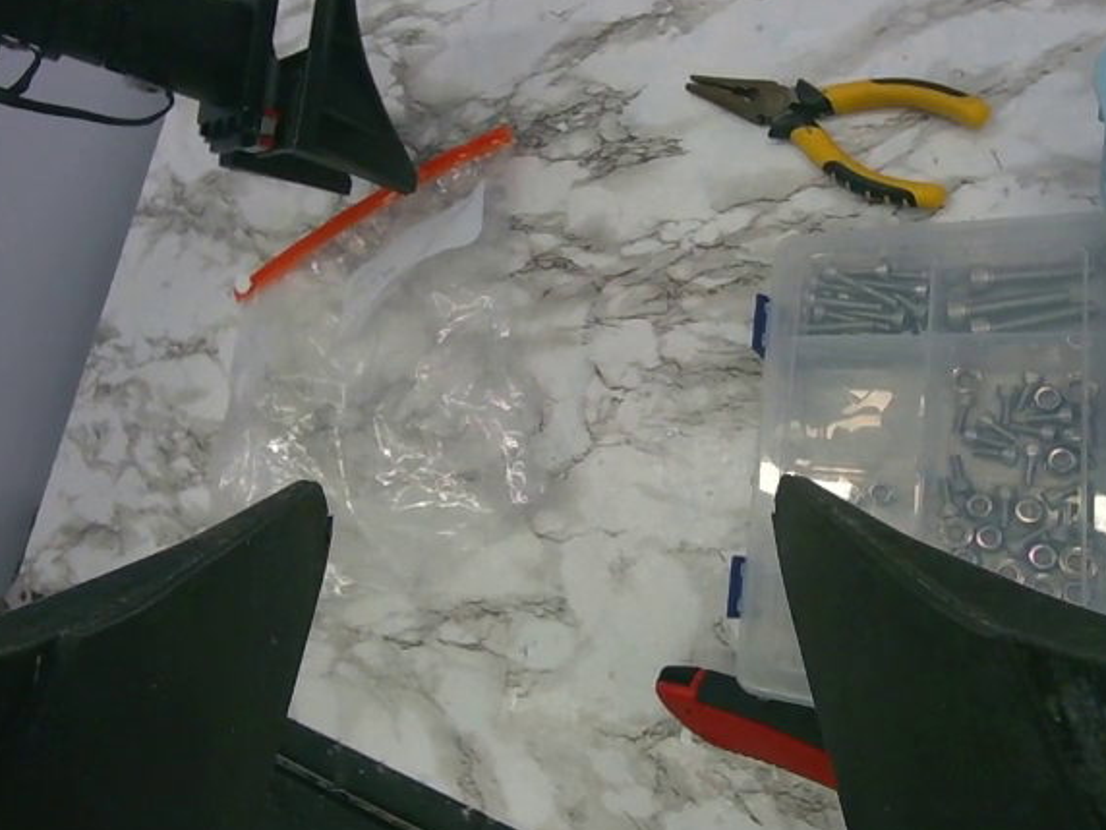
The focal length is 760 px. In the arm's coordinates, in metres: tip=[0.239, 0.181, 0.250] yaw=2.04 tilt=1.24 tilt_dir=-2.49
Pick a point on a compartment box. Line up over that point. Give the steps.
Compartment box: at (942, 413)
Going straight down, the gripper lands at: (812, 581)
Offset right in the image ~ 0.066 m
Offset up in the image ~ 0.066 m
Image right, in the arm's axes = (cos(yaw), sin(yaw)) = (cos(2.04), sin(2.04)) = (-0.452, 0.892)
Image up, in the arm's axes = (-sin(yaw), cos(yaw)) = (-0.892, -0.452)
Move = offset right * image right + offset up * image up = 0.066 * (-0.452, 0.892) + 0.066 * (-0.892, -0.452) = (-0.089, 0.029) m
New position = tip + move = (0.239, 0.181) + (-0.089, 0.029) = (0.150, 0.210) m
Length of the move = sqrt((-0.089)**2 + 0.029**2) = 0.094 m
Lined up before the move (within 0.02 m)? 0.094 >= 0.02, so no
